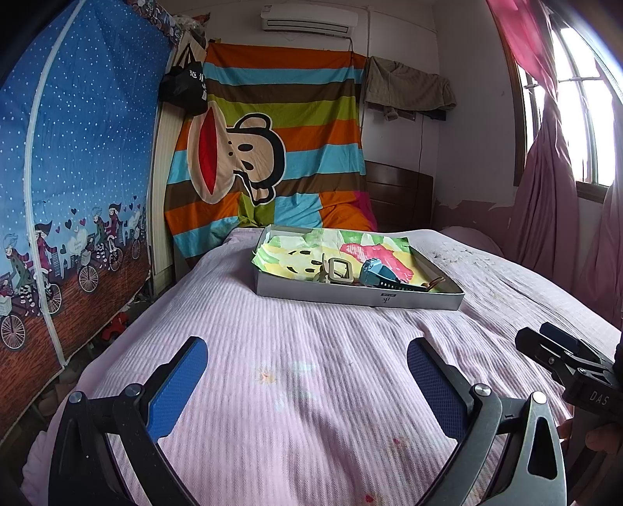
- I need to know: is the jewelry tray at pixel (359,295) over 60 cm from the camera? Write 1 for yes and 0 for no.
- 0
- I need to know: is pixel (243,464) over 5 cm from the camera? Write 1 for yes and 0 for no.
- 1
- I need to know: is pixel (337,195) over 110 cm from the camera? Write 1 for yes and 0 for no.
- 1
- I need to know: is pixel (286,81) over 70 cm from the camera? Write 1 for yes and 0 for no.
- 1
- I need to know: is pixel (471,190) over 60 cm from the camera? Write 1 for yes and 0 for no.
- 1
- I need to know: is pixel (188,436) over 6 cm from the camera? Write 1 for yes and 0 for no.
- 1
